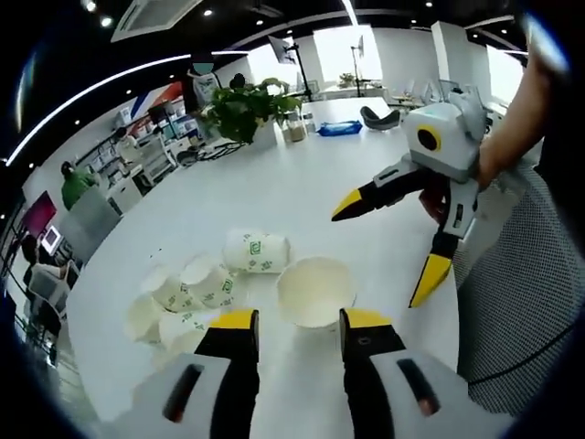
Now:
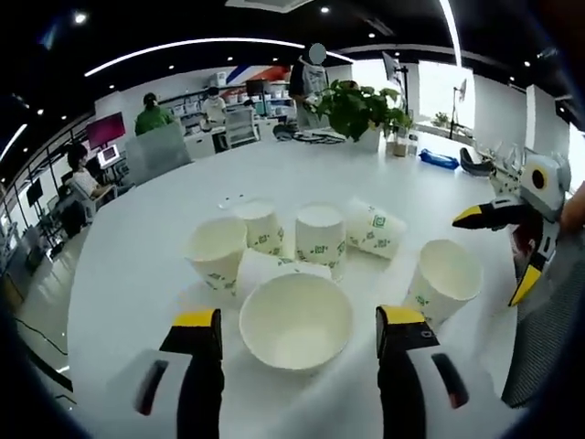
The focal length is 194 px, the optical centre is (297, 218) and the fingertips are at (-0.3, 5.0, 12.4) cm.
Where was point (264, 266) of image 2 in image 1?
[174, 327]
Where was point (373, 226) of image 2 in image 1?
[251, 254]
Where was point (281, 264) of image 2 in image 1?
[185, 321]
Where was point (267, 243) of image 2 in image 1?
[177, 301]
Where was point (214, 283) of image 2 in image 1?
[157, 345]
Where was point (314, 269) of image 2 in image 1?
[210, 314]
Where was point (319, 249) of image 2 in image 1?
[208, 297]
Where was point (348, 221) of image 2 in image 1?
[228, 259]
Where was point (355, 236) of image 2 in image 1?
[241, 267]
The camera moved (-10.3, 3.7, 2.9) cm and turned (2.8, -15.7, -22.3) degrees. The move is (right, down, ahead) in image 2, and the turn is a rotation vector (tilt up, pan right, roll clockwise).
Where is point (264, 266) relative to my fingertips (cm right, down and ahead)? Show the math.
Match in image 1: (174, 327)
Lens distortion: too large to triangulate
Depth: about 16.8 cm
Right of the camera = (x - centre x) * depth / focal length = (264 - 297) * 16.8 / 194 = -2.9 cm
Down from the camera = (y - centre y) * depth / focal length = (266 - 218) * 16.8 / 194 = 4.2 cm
From the fingertips = (right, down, depth) - fingertips = (-2.9, 4.2, 16.8) - (-0.3, 5.0, 12.4) = (-2.6, -0.8, 4.4) cm
Between the fingers? no
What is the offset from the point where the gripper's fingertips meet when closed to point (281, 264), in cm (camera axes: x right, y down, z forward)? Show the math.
Match in image 1: (185, 321)
Lens distortion: too large to triangulate
Depth: about 17.3 cm
Right of the camera = (x - centre x) * depth / focal length = (281 - 297) * 17.3 / 194 = -1.4 cm
Down from the camera = (y - centre y) * depth / focal length = (264 - 218) * 17.3 / 194 = 4.1 cm
From the fingertips = (right, down, depth) - fingertips = (-1.4, 4.1, 17.3) - (-0.3, 5.0, 12.4) = (-1.1, -0.9, 4.9) cm
Between the fingers? no
